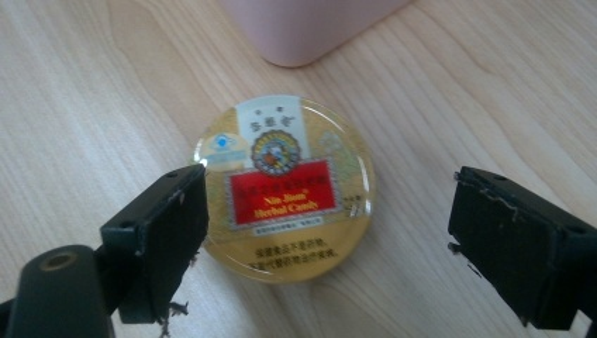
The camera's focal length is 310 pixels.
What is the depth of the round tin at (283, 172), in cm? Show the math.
Real size ≈ 7.0 cm
Edges: (274, 96), (298, 280)
Size in the image = √((298 − 274)² + (280 − 96)²) = 186 px
Depth = focal length × real size / size in the image = 310 × 7.0 / 186 = 11.7 cm
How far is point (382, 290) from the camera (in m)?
0.13
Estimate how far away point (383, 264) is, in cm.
13.1
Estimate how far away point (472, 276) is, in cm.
13.1
